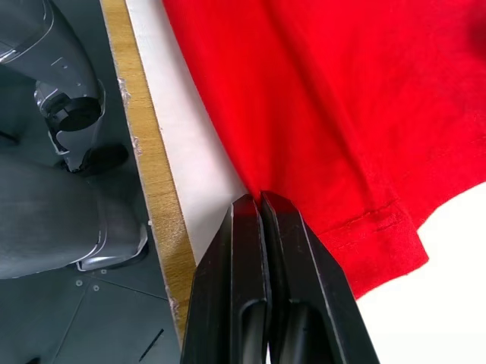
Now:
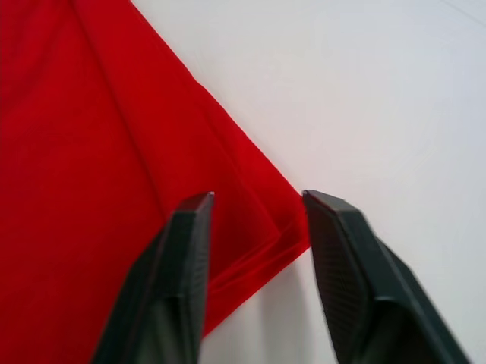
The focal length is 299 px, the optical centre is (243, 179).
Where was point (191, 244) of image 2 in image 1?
on the gripper
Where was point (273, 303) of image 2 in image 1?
out of view
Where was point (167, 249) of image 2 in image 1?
on the gripper
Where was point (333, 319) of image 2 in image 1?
on the gripper
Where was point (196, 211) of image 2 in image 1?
on the gripper
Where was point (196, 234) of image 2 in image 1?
on the gripper
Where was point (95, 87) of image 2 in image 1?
out of view
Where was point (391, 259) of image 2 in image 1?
on the gripper
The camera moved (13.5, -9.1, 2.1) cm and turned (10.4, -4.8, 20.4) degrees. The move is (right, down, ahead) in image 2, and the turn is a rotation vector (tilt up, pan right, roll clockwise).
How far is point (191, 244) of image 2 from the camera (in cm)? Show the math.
Match in image 1: it moves with the camera, so can't triangulate
Depth by eye ≈ 6.5 cm
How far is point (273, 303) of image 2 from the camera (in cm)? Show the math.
Match in image 1: out of view, so can't triangulate
Depth by eye ≈ 10.5 cm
